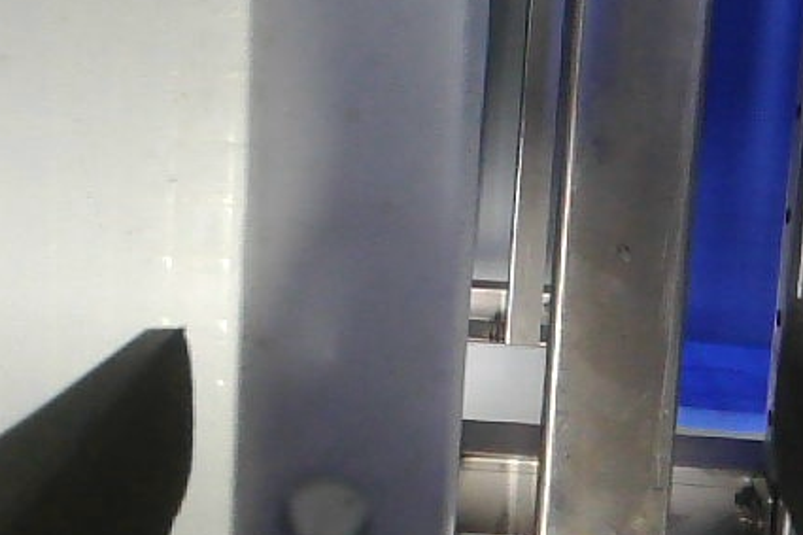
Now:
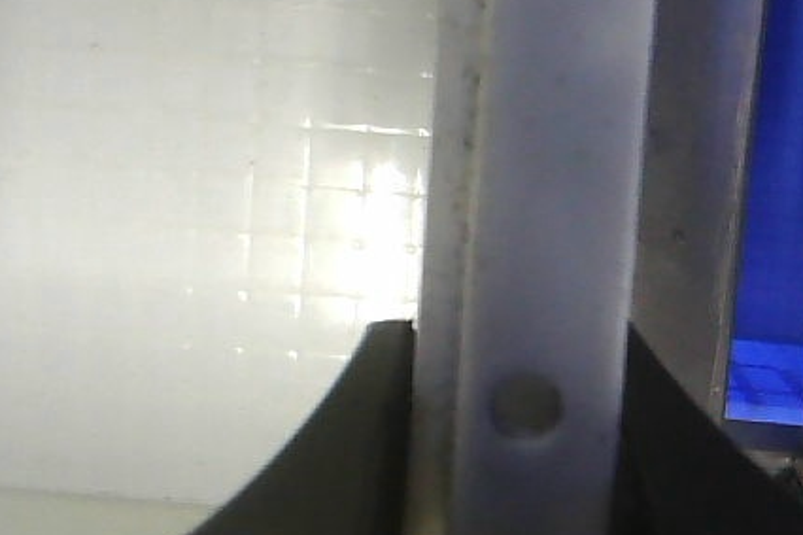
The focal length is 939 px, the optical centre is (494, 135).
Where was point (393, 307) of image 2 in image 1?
hidden
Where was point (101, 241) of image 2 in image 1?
[12, 266]
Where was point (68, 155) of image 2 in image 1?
out of view
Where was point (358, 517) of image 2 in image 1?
on the gripper
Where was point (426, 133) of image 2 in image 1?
hidden
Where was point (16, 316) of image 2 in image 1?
out of view
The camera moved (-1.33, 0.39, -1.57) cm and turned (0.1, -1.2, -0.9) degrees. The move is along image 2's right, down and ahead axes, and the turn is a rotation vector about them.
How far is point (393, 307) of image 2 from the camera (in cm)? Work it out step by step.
In image 1: hidden, so can't triangulate
Estimated depth ≈ 28.6 cm
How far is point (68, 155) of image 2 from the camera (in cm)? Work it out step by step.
In image 1: out of view, so can't triangulate
Estimated depth ≈ 30.2 cm
